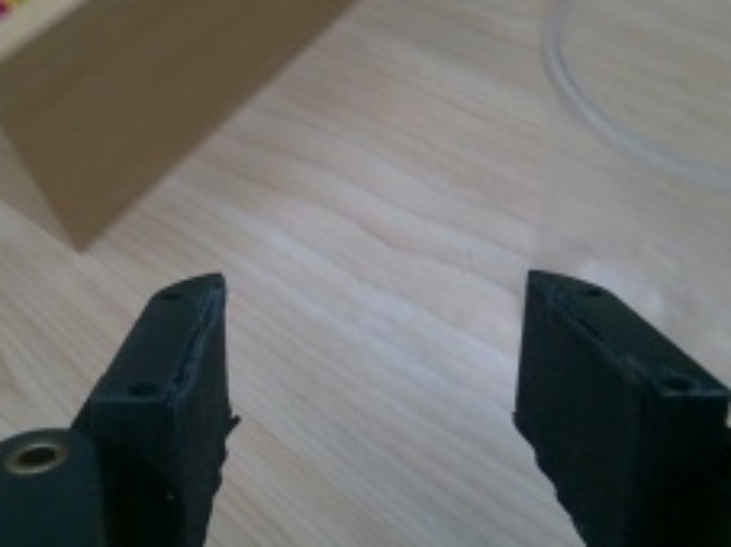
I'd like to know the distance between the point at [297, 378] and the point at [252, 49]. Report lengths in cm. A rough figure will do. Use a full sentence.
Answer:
Measured point to point, the point at [297, 378] and the point at [252, 49] are 12 cm apart.
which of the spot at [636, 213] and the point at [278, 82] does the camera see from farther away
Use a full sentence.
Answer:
Of the spot at [636, 213] and the point at [278, 82], the more distant from the viewpoint is the point at [278, 82].
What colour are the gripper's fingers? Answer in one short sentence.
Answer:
The gripper's fingers are black.
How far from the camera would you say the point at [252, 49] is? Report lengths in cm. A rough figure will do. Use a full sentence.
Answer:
The point at [252, 49] lies at roughly 25 cm from the camera.
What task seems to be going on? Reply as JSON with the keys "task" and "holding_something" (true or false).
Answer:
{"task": "unclear; the open gripper is above a surface near a box and a clear item, perhaps about to pick something up", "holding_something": false}
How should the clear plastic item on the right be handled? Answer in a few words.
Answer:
Grip its edge gently.
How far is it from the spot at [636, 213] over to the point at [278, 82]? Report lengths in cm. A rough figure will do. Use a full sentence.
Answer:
The distance of the spot at [636, 213] from the point at [278, 82] is about 13 cm.
